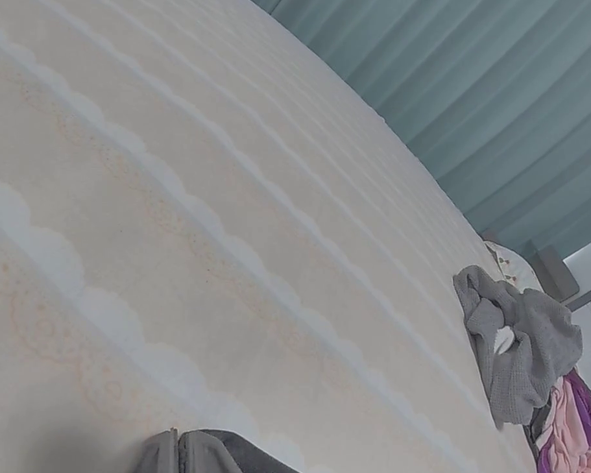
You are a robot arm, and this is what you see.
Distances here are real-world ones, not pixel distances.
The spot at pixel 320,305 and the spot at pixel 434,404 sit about 13 cm from each other.
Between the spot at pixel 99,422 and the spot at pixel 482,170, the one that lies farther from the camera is the spot at pixel 482,170.
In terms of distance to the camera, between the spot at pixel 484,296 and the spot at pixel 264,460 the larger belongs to the spot at pixel 484,296.
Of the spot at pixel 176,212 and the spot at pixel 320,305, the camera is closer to the spot at pixel 176,212.
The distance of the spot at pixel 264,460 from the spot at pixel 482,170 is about 163 cm.
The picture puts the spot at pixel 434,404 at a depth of 24 cm.
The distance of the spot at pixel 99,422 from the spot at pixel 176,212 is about 10 cm.
